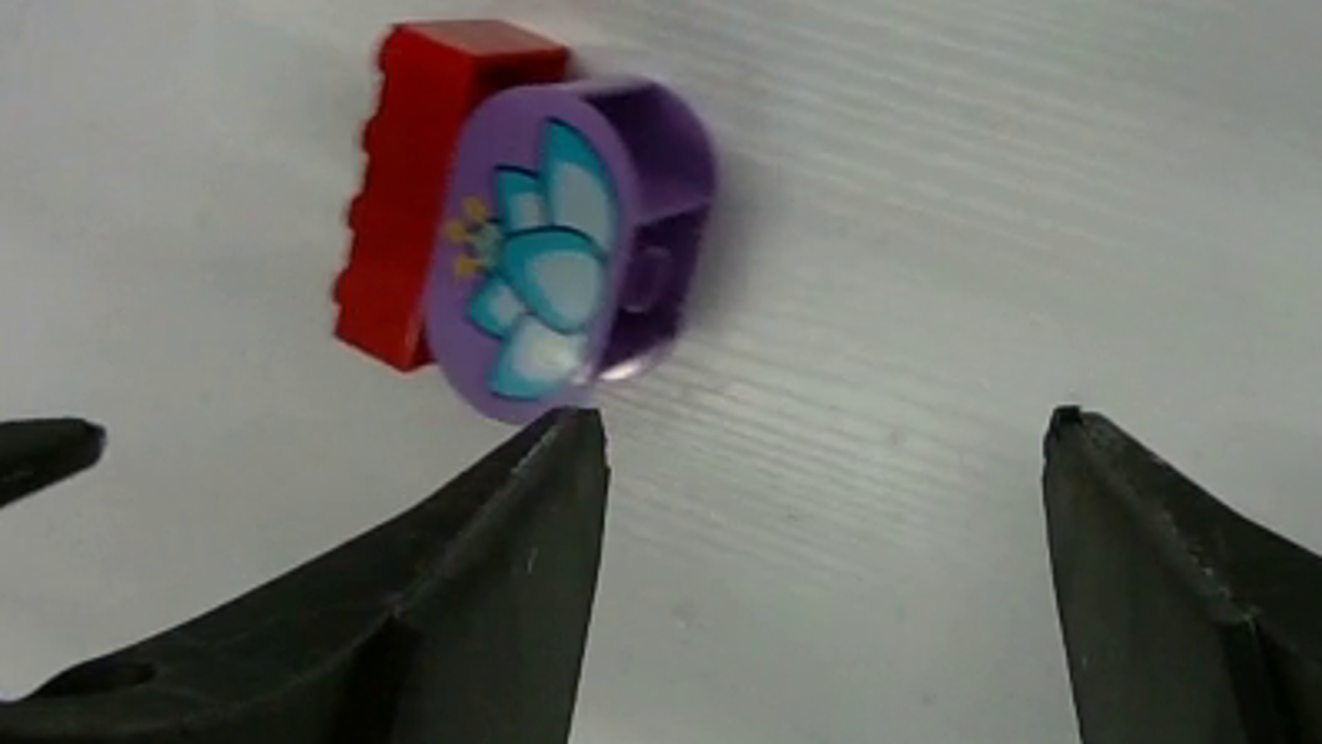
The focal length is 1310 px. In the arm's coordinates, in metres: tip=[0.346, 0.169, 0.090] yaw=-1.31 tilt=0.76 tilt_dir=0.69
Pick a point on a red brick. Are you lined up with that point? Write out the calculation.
Red brick: at (416, 197)
Spot straight below the gripper: (1013, 289)
Offset right in the picture ~ -0.103 m
Offset up in the picture ~ 0.015 m
Picture right, in the arm's axes = (cos(yaw), sin(yaw)) = (cos(-1.31), sin(-1.31)) = (0.258, -0.966)
Picture up, in the arm's axes = (-sin(yaw), cos(yaw)) = (0.966, 0.258)
Move = offset right * picture right + offset up * picture up = -0.103 * (0.258, -0.966) + 0.015 * (0.966, 0.258) = (-0.012, 0.103) m
Goal = tip + move = (0.346, 0.169) + (-0.012, 0.103) = (0.334, 0.272) m
Distance to move = sqrt((-0.012)**2 + 0.103**2) = 0.104 m
Lined up (within 0.02 m)? 0.104 >= 0.02, so no
